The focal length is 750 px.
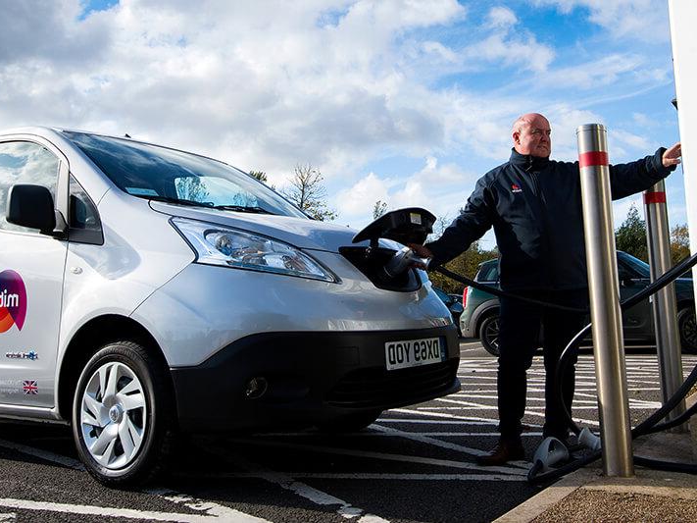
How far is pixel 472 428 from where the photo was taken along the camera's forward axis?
193 inches

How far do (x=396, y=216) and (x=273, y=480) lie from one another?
1.36 metres

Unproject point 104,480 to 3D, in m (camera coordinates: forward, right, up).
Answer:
(3.32, -1.08, -0.97)

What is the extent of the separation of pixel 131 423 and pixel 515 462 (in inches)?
74.3

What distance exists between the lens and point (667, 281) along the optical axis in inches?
116

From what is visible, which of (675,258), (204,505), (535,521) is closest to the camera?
(535,521)

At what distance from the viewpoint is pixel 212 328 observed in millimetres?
3081

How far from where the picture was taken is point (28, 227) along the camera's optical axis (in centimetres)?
377

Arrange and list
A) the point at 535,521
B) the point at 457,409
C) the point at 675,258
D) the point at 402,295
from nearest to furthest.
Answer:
1. the point at 535,521
2. the point at 402,295
3. the point at 457,409
4. the point at 675,258

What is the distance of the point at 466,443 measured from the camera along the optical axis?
4395mm

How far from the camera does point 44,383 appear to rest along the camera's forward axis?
3.65 metres

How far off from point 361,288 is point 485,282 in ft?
28.5

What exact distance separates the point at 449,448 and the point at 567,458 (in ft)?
3.20

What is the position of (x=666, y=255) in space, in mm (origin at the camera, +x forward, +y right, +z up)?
(4107, 1718, 32)

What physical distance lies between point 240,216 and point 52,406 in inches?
51.2

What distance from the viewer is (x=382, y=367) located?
3.37 metres

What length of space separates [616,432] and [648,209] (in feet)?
5.50

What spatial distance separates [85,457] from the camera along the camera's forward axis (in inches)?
135

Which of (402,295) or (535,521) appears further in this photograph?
(402,295)

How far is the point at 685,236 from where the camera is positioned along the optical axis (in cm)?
5402

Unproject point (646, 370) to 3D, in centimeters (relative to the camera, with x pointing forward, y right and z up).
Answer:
(849, 333, -122)

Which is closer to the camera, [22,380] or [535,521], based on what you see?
[535,521]

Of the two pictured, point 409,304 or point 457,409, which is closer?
point 409,304
